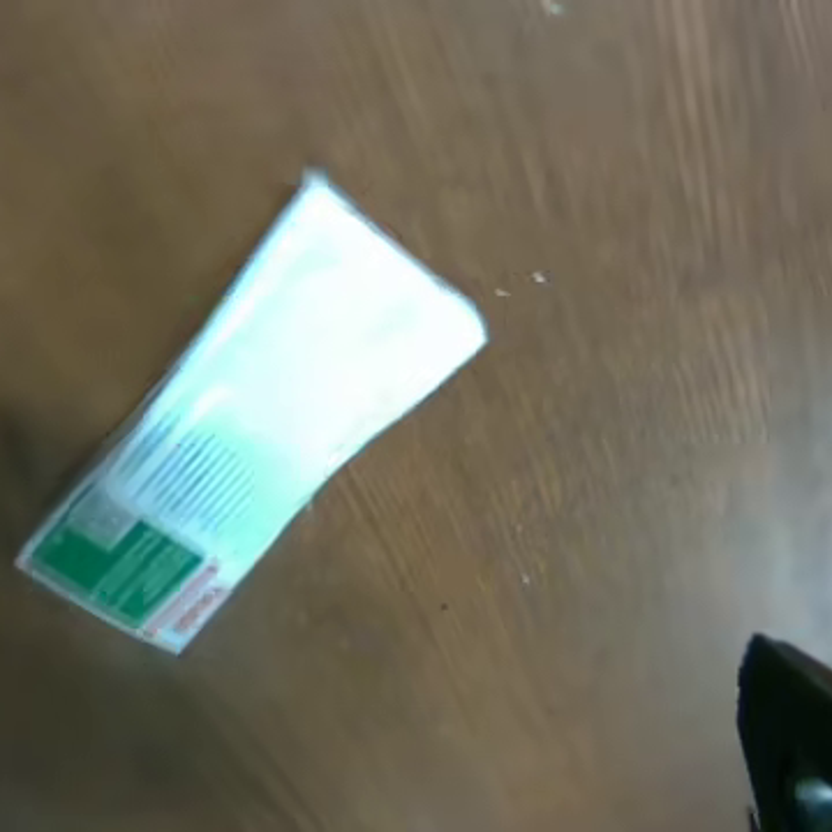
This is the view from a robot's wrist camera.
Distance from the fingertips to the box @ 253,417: 8.3 cm.
